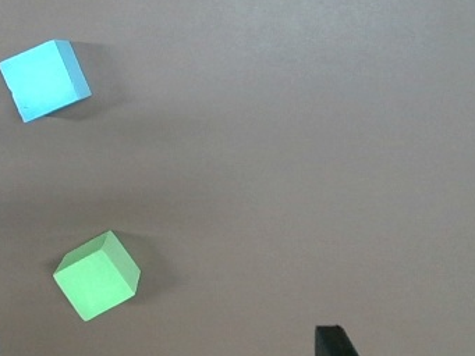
Operator: You're looking through the wrist camera. How would you move to aim straight at the light blue matte cube near (x=43, y=77) (inches)? Use signs: + is right and down.
Robot: -4.9, -3.0
Operator: With respect to the gripper, is the green block near (x=96, y=276) located on the left or on the right?
Robot: left
Operator: Along the approach axis only, how far from the fingertips to the green block near (x=96, y=276) (inches)?
Robot: 14.0
